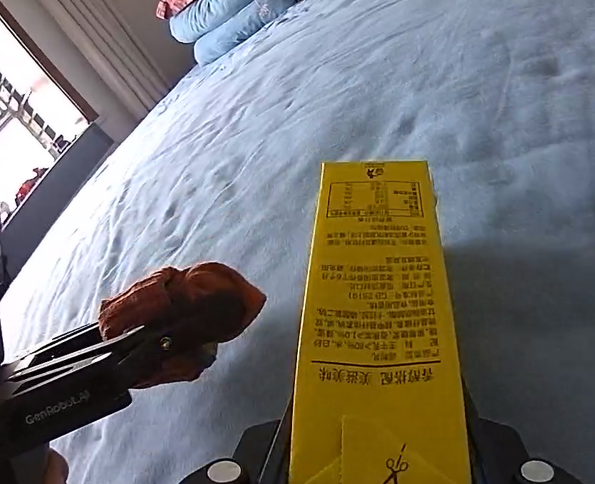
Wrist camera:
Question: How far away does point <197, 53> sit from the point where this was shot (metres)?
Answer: approximately 1.894 metres

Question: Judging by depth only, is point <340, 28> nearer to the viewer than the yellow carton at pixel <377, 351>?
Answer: no

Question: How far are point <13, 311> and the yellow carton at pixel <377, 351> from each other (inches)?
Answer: approximately 46.4 inches

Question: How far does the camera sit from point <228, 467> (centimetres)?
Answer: approximately 7.9 centimetres

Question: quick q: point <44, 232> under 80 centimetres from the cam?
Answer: no

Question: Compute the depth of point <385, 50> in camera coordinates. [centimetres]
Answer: approximately 42.4 centimetres

